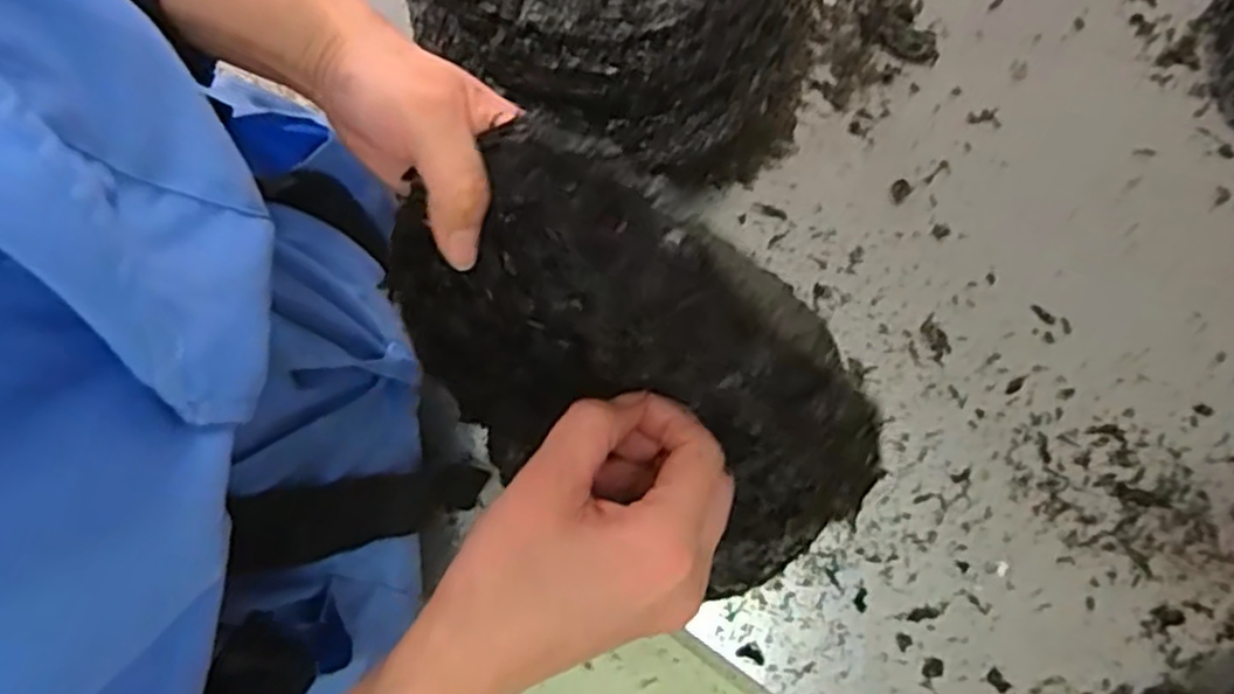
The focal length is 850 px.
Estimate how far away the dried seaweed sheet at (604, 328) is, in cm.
31.7
